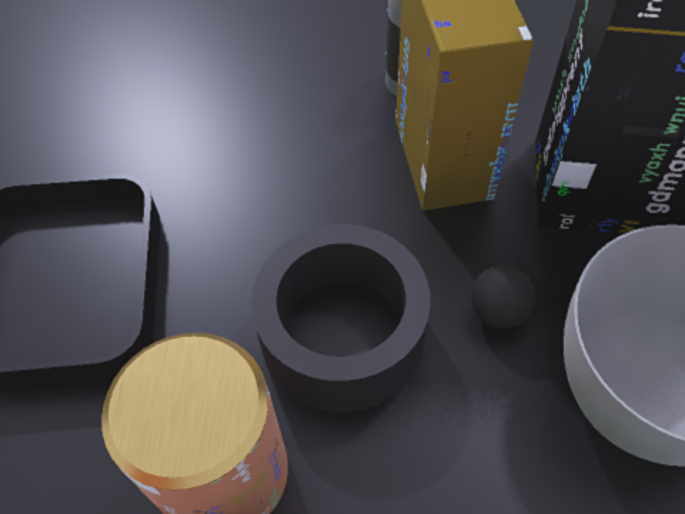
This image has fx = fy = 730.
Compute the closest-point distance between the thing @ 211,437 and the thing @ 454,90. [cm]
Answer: roughly 18.5cm
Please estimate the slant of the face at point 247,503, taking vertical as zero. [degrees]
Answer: roughly 0 deg
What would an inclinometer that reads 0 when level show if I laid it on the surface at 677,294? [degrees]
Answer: roughly 70 deg
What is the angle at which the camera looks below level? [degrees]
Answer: roughly 57 deg
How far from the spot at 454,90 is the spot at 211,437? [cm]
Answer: roughly 23.6cm
